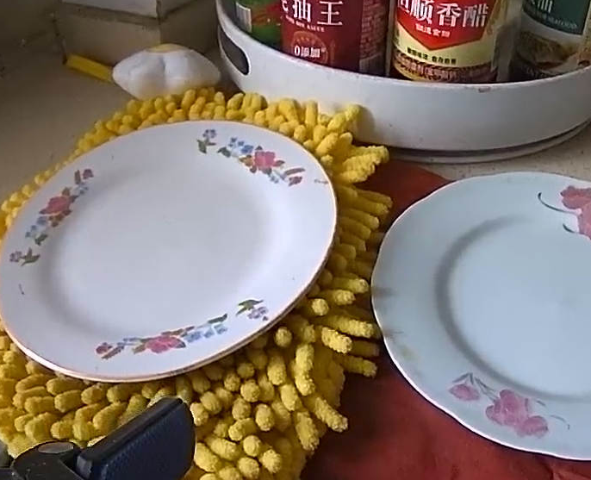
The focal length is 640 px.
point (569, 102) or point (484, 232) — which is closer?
point (484, 232)

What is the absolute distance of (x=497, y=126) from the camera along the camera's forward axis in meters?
0.35

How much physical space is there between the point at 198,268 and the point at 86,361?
72 millimetres

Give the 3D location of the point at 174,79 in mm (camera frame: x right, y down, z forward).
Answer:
(-80, -103, 405)

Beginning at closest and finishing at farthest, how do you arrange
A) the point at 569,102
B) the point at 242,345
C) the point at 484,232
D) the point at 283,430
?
the point at 283,430 → the point at 242,345 → the point at 484,232 → the point at 569,102

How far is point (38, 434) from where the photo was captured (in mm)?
237

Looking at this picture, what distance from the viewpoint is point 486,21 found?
323mm

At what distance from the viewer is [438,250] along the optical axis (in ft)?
1.01

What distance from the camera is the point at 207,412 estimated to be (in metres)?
0.24

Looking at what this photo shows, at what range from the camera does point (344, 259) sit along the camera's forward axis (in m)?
0.29

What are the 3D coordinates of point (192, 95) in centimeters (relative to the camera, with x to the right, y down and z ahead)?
(-6.8, -9.3, 40.9)

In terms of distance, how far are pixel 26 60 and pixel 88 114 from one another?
3.87 inches

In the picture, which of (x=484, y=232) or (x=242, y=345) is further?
(x=484, y=232)

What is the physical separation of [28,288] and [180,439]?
0.649ft

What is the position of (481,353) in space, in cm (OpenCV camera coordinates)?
(7.9, 4.9, 26.7)

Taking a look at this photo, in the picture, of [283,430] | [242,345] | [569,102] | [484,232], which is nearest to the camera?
[283,430]

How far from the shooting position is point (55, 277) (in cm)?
30.6

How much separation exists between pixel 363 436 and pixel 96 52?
39.1cm

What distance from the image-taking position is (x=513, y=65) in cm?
40.3

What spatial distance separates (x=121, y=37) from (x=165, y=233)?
0.23 metres

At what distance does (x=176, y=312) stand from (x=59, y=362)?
5.8cm

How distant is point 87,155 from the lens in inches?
14.29

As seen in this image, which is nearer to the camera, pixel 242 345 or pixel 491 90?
pixel 242 345
